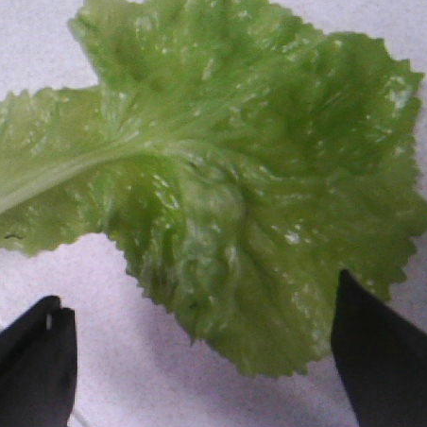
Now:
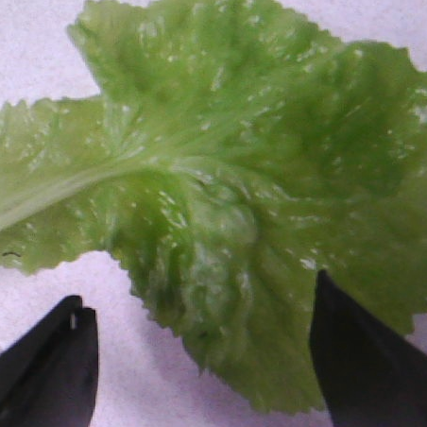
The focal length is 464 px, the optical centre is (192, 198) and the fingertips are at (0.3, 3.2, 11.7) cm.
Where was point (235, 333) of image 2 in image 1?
[223, 302]
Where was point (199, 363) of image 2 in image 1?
[190, 332]
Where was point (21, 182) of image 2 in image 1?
[23, 166]
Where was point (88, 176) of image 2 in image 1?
[86, 159]
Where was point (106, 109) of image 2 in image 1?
[104, 96]
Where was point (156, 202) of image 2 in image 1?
[150, 185]
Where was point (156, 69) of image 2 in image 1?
[151, 60]
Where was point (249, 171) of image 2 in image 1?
[238, 154]
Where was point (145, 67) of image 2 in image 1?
[141, 58]
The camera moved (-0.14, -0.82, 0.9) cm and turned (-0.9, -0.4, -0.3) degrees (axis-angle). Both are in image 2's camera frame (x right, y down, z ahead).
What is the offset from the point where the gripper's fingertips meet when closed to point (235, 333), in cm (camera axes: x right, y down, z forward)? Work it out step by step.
Same point in image 1: (223, 302)
Lens distortion: small
Corrected for the turn = (223, 302) rotated by (0.9, 0.4, 0.3) degrees = (226, 295)
Disparity in y = 295 − 333 = -38 px
Pixels from centre = 295 − 198 = 97 px
Depth = (focal length × move down − pixels from centre × move ahead) / disparity = (464 × (-0.82) − 97 × 0.9) / (-38) = (-380.48 − 87.3) / (-38) = -467.78 / (-38) = 12.3 cm
Right of the camera = (x − centre x) × depth / focal length = (235 − 192) × 12.3 / 464 = 1.1 cm
Down from the camera = (y − centre y) × depth / focal length = (333 − 198) × 12.3 / 464 = 3.6 cm
Offset = (right, down, depth) − fingertips = (1.1, 3.6, 12.3) − (0.3, 3.2, 11.7) = (0.8, 0.4, 0.6) cm
Between the fingers? yes
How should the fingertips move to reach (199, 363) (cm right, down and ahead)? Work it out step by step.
Same point in image 1: (190, 332)
Lens distortion: small
Corrected for the turn = (190, 332) rotated by (0.9, 0.4, 0.3) degrees = (193, 324)
Disparity in y = 324 − 363 = -39 px
Pixels from centre = 324 − 198 = 126 px
Depth = (focal length × move down − pixels from centre × move ahead) / disparity = (464 × (-0.82) − 126 × 0.9) / (-39) = (-380.48 − 113.4) / (-39) = -493.88 / (-39) = 12.7 cm
Right of the camera = (x − centre x) × depth / focal length = (199 − 192) × 12.7 / 464 = 0.2 cm
Down from the camera = (y − centre y) × depth / focal length = (363 − 198) × 12.7 / 464 = 4.5 cm
Offset = (right, down, depth) − fingertips = (0.2, 4.5, 12.7) − (0.3, 3.2, 11.7) = (-0.1, 1.3, 1.0) cm
Between the fingers? maybe
